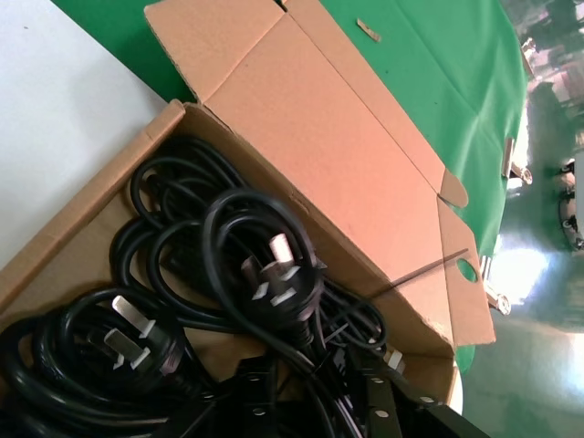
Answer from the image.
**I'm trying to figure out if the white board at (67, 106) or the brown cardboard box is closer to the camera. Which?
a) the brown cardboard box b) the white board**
b

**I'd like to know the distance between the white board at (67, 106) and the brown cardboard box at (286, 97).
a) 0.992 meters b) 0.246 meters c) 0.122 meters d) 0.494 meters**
c

